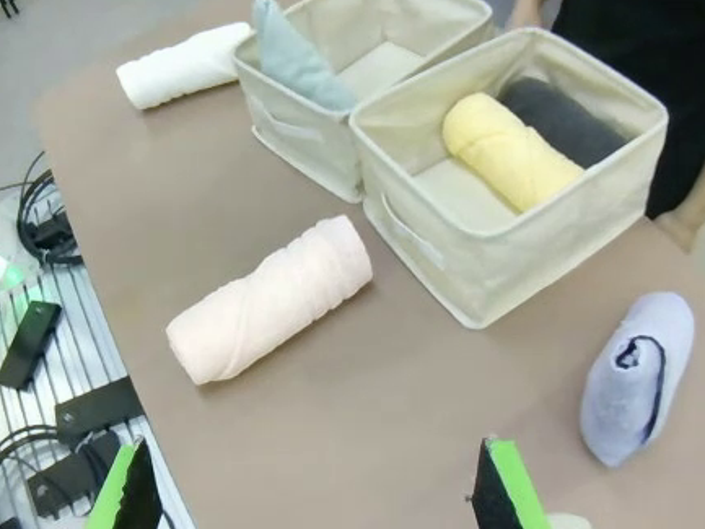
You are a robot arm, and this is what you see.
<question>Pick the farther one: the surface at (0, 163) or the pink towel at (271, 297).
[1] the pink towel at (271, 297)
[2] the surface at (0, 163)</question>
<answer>[2] the surface at (0, 163)</answer>
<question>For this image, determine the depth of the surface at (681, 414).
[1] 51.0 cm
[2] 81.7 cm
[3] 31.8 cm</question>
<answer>[1] 51.0 cm</answer>
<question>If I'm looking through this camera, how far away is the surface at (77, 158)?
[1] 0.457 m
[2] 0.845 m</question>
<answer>[2] 0.845 m</answer>
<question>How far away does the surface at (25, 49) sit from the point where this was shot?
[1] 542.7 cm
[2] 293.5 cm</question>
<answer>[2] 293.5 cm</answer>
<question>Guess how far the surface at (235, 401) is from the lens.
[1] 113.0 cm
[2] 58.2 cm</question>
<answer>[2] 58.2 cm</answer>
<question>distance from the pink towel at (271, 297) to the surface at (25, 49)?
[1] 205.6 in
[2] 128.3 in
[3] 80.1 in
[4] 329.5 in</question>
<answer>[2] 128.3 in</answer>
